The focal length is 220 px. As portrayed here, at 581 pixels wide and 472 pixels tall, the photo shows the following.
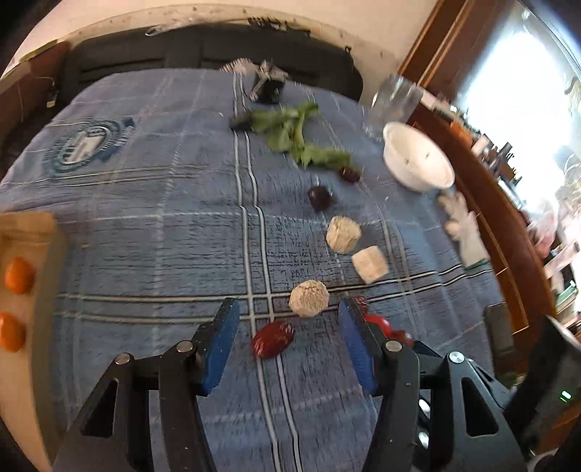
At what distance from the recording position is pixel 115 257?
13.9cm

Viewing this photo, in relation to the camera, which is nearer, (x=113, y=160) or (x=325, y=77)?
(x=113, y=160)

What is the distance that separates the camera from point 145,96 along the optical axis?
0.888ft

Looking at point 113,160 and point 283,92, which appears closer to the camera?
point 113,160

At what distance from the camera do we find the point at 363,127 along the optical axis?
0.405m

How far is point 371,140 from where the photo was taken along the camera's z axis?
376 millimetres

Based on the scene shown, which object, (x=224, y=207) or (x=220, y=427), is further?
(x=224, y=207)

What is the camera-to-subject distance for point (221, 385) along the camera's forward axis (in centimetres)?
12.1

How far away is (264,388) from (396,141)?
0.402 metres

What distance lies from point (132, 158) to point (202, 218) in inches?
5.11

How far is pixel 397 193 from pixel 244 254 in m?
0.241

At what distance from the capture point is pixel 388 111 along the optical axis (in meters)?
0.359

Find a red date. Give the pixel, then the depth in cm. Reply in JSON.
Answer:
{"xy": [272, 338], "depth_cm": 13.6}

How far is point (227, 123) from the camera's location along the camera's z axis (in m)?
0.272

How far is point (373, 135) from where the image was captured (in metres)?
0.388

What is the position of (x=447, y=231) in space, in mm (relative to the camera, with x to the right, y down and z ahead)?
(252, -21, 291)

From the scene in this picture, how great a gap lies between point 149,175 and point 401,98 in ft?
1.458

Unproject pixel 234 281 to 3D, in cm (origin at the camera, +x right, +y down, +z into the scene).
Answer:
(-4.1, 2.8, 16.3)
